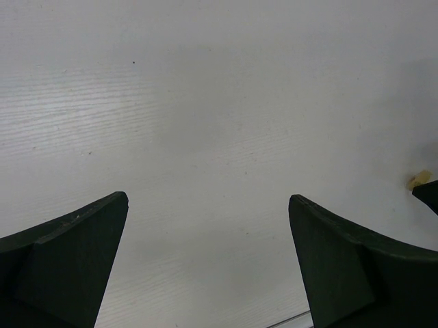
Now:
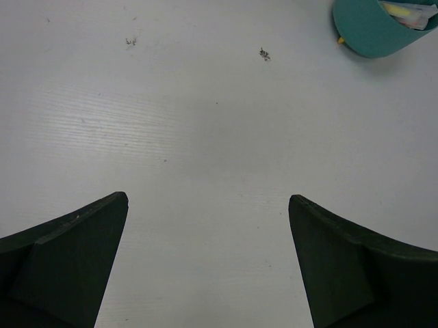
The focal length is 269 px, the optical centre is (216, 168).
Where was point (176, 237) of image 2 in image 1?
[131, 235]
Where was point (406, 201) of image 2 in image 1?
[388, 116]
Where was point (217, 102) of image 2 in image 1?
[133, 61]
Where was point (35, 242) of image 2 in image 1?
on the gripper
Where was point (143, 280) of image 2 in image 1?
[108, 291]
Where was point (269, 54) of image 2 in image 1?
out of view
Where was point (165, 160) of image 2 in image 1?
[89, 153]
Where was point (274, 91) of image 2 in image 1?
[203, 26]
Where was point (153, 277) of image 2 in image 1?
[119, 285]
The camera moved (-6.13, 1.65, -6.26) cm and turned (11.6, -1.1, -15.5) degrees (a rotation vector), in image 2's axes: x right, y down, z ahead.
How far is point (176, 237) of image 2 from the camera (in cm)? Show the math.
Same point in image 1: (131, 235)
Lens distortion: small
Without the rotation = (131, 235) rotated by (-11.6, 1.1, 15.5) degrees = (108, 268)
Parallax in x = 108 - 176 = -68 px
Pixels from centre = 108 - 216 = -108 px
Depth = (focal length * move right - pixels from centre * move ahead) / parallax = (269 * (-6.13) - (-108) * (-6.26)) / (-68) = (-1648.97 - 676.08) / (-68) = -2325.05 / (-68) = 34.2 cm
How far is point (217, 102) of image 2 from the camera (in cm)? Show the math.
Same point in image 1: (133, 61)
Lens distortion: small
Without the rotation = (133, 61) rotated by (-11.6, 1.1, 15.5) degrees = (166, 104)
Parallax in x = 166 - 217 = -51 px
Pixels from centre = 166 - 216 = -50 px
Depth = (focal length * move right - pixels from centre * move ahead) / parallax = (269 * (-6.13) - (-50) * (-6.26)) / (-51) = (-1648.97 - 313) / (-51) = -1961.97 / (-51) = 38.5 cm
